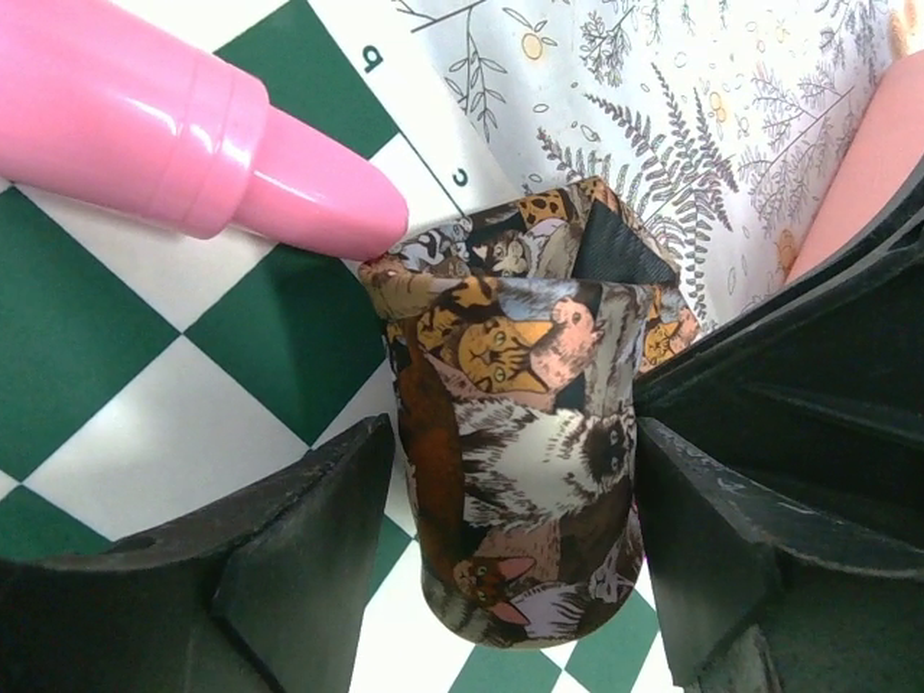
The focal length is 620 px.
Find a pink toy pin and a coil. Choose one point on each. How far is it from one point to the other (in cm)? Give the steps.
Pink toy pin: pixel (160, 130), depth ~ 9.7 cm
Coil: pixel (520, 435), depth ~ 10.2 cm
Offset in the image plane ~ 7.4 cm
Depth offset = 10.2 - 9.7 = 0.5 cm
Distance = sqrt(offset in the image plane**2 + depth offset**2) = sqrt(7.4**2 + 0.5**2) = 7.4 cm
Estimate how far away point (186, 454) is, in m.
0.125
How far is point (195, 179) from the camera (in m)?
0.101
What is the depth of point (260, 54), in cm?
13.6
